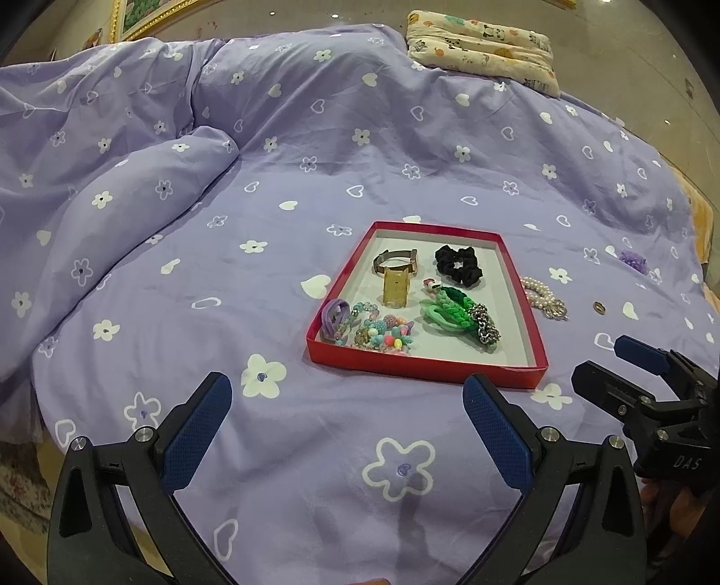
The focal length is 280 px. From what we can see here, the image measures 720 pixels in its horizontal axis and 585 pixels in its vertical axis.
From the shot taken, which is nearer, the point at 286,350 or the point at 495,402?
the point at 495,402

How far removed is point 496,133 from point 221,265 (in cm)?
66.8

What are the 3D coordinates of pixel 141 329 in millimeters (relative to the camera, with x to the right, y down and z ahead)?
(-241, 39, 260)

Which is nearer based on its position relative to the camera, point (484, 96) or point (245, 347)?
point (245, 347)

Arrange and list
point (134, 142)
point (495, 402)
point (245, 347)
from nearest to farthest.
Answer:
point (495, 402) → point (245, 347) → point (134, 142)

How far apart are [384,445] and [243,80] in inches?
32.58

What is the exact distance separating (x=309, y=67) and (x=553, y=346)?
28.80 inches

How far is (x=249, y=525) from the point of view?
0.124 metres

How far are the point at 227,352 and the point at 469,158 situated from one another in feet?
2.045

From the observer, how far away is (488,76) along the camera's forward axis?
0.495 metres

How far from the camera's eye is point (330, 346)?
0.746ft

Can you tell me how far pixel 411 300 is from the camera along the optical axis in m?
0.313

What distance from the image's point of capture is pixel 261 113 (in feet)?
1.913

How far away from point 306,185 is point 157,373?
48.0 centimetres

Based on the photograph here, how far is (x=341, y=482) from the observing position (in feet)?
0.458

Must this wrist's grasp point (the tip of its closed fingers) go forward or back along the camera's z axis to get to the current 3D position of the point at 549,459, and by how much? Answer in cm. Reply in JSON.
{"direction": "back", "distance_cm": 7.9}

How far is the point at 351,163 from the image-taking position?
0.572m

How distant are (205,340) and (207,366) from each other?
0.107 ft

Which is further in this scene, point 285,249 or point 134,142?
point 134,142

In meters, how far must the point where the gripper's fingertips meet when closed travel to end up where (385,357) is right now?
0.090

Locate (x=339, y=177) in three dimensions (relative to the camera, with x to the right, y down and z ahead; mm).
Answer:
(-18, -261, 574)

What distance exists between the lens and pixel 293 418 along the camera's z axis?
0.593 ft

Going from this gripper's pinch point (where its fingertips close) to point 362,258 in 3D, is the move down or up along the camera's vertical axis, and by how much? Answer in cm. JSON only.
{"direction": "up", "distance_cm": 8.6}

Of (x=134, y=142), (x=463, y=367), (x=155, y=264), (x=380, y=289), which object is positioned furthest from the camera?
(x=134, y=142)

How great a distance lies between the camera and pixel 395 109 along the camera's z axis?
20.58 inches

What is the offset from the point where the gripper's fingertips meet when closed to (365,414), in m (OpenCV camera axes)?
(0.012, 0.043, 0.042)

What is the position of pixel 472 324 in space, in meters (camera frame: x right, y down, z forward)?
(0.119, 0.027, 0.245)
